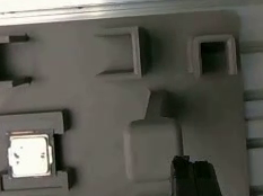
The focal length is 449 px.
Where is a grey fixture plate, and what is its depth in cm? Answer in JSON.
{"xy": [87, 98], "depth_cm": 36.2}
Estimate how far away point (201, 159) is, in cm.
36.3
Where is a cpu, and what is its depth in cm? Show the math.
Position in the image: (31, 155)
Endpoints: (8, 155), (53, 155)
Size in pixels = 53 - 8 = 45 px
True size ≈ 3.5 cm
Distance = focal length * true size / size in pixels = 449 * 3.5 / 45 = 34.9 cm
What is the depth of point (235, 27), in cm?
36.6
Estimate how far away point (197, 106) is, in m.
0.363
